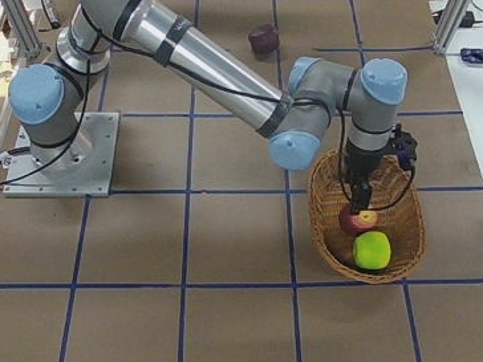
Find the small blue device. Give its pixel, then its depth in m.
(467, 55), 1.495 m
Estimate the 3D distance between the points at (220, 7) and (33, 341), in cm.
110.7
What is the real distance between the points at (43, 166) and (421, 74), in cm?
103.6
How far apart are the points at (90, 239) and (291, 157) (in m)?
0.56
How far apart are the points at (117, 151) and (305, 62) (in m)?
0.58
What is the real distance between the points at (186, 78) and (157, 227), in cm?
46.3
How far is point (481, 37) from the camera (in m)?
1.56
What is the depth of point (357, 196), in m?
0.96
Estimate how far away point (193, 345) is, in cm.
100.1
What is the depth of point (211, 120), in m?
1.30
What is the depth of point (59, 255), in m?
1.10
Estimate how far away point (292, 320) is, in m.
1.02
